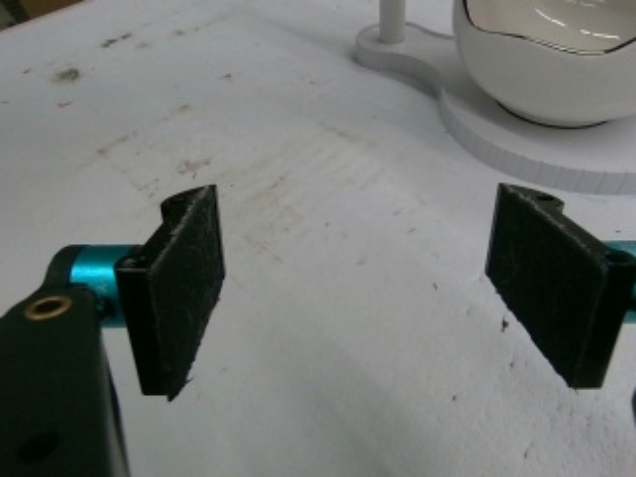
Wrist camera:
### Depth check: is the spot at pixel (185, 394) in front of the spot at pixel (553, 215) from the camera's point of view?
no

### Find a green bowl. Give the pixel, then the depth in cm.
I don't see a green bowl.

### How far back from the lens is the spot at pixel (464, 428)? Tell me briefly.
Somewhere near 15.6 centimeters.

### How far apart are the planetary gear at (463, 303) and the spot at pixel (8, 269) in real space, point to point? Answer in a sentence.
I'd need a view that shows the planetary gear, and this one doesn't.

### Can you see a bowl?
yes

